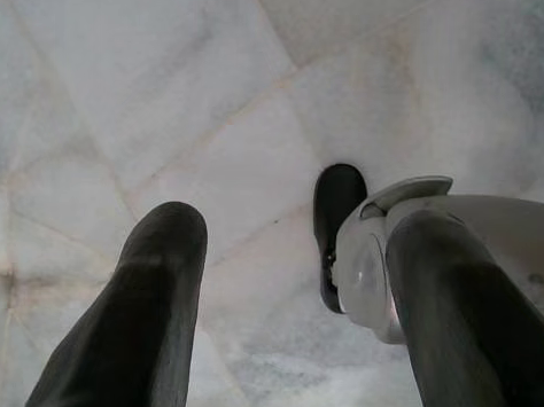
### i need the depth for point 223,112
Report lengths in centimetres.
~62.0 centimetres

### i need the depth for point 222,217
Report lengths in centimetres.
~63.3 centimetres

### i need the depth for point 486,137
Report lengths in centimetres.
~60.2 centimetres

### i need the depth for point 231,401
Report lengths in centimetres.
~65.8 centimetres

